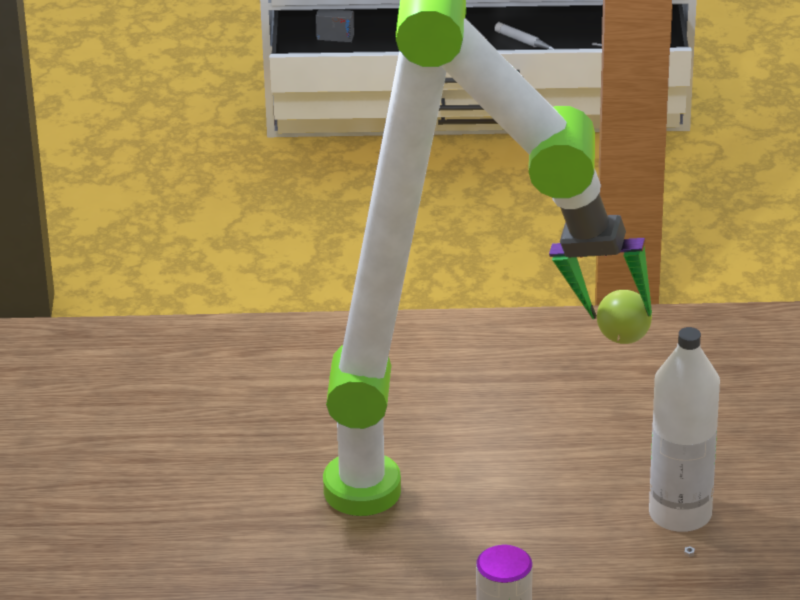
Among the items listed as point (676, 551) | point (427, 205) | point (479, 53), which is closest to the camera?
point (479, 53)

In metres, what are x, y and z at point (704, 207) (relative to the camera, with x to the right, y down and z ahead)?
(0.598, -0.182, 5.889)

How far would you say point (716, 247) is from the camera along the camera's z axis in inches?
227.59

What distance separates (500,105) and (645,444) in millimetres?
736

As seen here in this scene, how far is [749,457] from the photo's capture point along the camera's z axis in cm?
427.9

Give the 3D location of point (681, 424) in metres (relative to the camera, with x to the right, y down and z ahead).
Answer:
(0.379, 0.168, 4.040)

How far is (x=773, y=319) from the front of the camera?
4.54 m

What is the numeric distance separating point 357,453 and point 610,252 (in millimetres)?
496

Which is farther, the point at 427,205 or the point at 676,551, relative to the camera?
the point at 427,205

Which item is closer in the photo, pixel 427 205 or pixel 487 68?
pixel 487 68

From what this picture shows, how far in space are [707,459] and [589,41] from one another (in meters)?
2.02

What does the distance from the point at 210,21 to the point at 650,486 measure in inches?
102.13

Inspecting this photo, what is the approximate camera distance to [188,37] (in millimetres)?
6432

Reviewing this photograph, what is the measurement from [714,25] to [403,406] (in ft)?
7.49

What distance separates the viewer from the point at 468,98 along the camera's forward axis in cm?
592.5

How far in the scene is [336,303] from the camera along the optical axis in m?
5.66

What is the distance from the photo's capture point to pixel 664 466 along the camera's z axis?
161.28 inches

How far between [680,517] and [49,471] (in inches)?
35.46

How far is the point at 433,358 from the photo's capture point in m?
4.48

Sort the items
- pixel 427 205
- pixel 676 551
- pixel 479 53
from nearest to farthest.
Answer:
1. pixel 479 53
2. pixel 676 551
3. pixel 427 205

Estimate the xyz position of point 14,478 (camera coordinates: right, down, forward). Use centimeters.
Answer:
(-54.9, 25.4, 426.9)

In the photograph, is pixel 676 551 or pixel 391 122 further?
pixel 676 551

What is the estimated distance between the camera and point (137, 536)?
416.3 cm
